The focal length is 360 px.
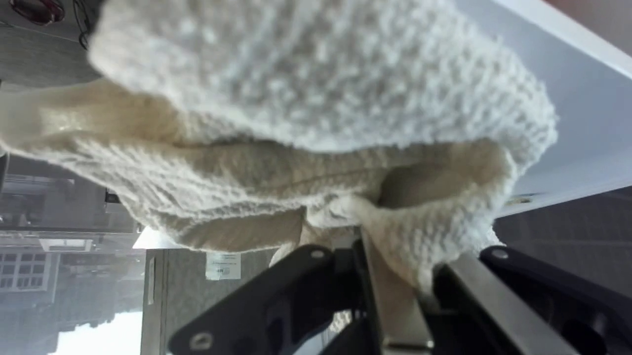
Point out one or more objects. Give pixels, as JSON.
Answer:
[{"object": "towel", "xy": [345, 74]}]

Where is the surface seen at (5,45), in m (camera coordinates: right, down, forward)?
(-1.867, -0.803, 2.169)

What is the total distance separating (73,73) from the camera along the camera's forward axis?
257.6cm

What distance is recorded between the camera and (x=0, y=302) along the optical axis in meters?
2.739

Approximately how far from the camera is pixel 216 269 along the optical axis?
7.499 ft

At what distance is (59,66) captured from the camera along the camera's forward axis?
2.456 metres

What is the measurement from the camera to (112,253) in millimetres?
3236

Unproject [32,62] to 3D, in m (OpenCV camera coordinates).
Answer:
(-1.879, -0.775, 2.393)

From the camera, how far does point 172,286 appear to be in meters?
2.121

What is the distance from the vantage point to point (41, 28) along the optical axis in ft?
6.545

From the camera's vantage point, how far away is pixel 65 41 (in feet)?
7.056
